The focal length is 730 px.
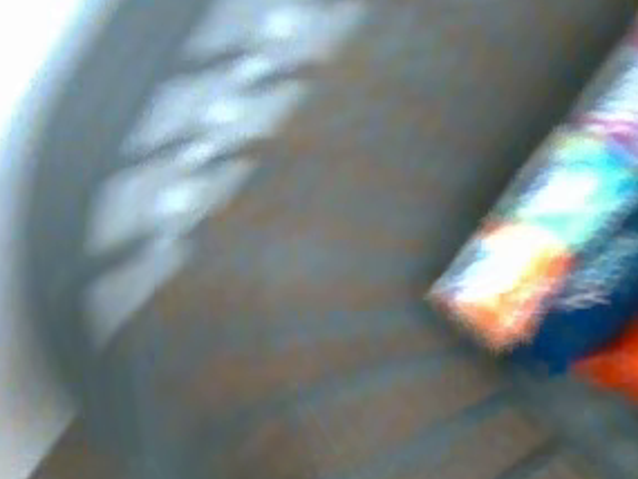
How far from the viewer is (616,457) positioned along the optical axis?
0.356 meters

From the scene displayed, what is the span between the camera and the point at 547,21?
35.3cm

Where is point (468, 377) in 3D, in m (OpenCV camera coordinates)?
(0.078, 0.072, 0.369)

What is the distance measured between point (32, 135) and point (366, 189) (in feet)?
0.600

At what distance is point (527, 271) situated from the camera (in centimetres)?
35.1

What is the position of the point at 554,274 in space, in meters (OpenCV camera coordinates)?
(0.115, 0.017, 0.343)

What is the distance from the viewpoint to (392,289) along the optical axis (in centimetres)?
37.7

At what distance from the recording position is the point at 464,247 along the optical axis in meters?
0.382

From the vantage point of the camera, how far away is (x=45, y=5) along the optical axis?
0.380 m

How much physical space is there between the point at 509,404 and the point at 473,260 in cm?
7.7

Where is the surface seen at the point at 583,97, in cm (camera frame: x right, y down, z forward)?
(13.6, -7.3, 36.2)

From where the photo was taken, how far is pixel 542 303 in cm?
34.5

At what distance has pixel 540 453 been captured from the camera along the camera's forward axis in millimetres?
341

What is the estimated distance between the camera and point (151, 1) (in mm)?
398
